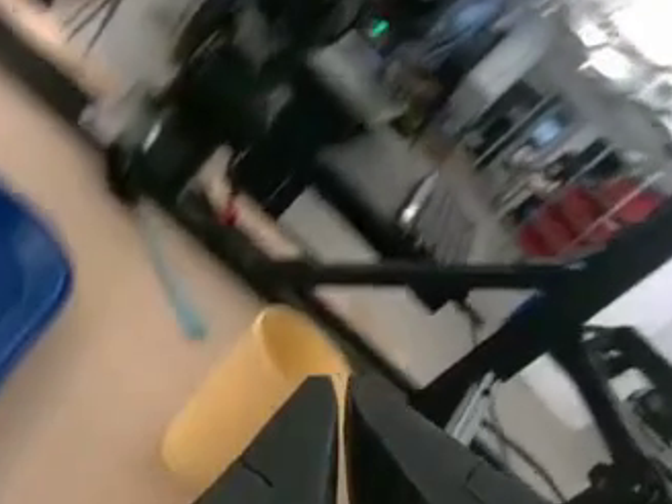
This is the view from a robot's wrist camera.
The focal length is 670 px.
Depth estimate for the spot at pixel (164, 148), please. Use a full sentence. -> From where the picture was taken, the spot at pixel (164, 148) is about 584 millimeters away.
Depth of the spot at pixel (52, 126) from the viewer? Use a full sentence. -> The camera depth at the spot at pixel (52, 126) is 636 millimeters.
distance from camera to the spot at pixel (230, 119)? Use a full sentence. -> Seen from the camera, the spot at pixel (230, 119) lies at a depth of 568 millimeters.
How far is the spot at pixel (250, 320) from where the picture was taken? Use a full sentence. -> The spot at pixel (250, 320) lies at roughly 652 millimeters from the camera.
